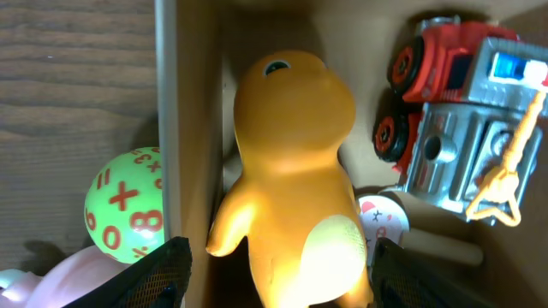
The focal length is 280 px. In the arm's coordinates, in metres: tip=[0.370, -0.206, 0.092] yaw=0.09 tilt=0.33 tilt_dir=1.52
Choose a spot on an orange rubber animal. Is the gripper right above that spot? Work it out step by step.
Orange rubber animal: at (295, 162)
Going straight down, the gripper lands at: (270, 221)
Offset right in the picture: about 0.010 m
Offset up in the picture: about 0.026 m
Picture right, in the arm's axes = (cos(yaw), sin(yaw)) = (cos(0.09), sin(0.09)) = (0.996, 0.090)
Picture up, in the arm's axes = (-sin(yaw), cos(yaw)) = (-0.090, 0.996)
Move = offset right * picture right + offset up * picture up = 0.010 * (0.996, 0.090) + 0.026 * (-0.090, 0.996) = (0.008, 0.027) m
New position = tip + move = (0.370, -0.206) + (0.008, 0.027) = (0.378, -0.179) m
Distance to move = sqrt(0.008^2 + 0.027^2) = 0.028 m
Lined up (within 0.02 m)? 0.028 >= 0.02, so no
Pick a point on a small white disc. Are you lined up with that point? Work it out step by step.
Small white disc: at (383, 217)
Going straight down, the gripper lands at: (270, 221)
Offset right in the picture: about 0.082 m
Offset up in the picture: about -0.023 m
Picture right, in the arm's axes = (cos(yaw), sin(yaw)) = (cos(0.09), sin(0.09)) = (0.996, 0.090)
Picture up, in the arm's axes = (-sin(yaw), cos(yaw)) = (-0.090, 0.996)
Move = offset right * picture right + offset up * picture up = 0.082 * (0.996, 0.090) + (-0.023) * (-0.090, 0.996) = (0.084, -0.016) m
New position = tip + move = (0.370, -0.206) + (0.084, -0.016) = (0.454, -0.222) m
Distance to move = sqrt(0.084^2 + (-0.016)^2) = 0.086 m
Lined up (within 0.02 m)? 0.086 >= 0.02, so no
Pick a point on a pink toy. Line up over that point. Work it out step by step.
Pink toy: at (78, 278)
Going straight down, the gripper lands at: (270, 221)
Offset right in the picture: about -0.112 m
Offset up in the picture: about -0.049 m
Picture right, in the arm's axes = (cos(yaw), sin(yaw)) = (cos(0.09), sin(0.09)) = (0.996, 0.090)
Picture up, in the arm's axes = (-sin(yaw), cos(yaw)) = (-0.090, 0.996)
Move = offset right * picture right + offset up * picture up = -0.112 * (0.996, 0.090) + (-0.049) * (-0.090, 0.996) = (-0.107, -0.059) m
New position = tip + move = (0.370, -0.206) + (-0.107, -0.059) = (0.263, -0.265) m
Distance to move = sqrt((-0.107)^2 + (-0.059)^2) = 0.122 m
Lined up already (within 0.02 m)? 0.122 >= 0.02, so no
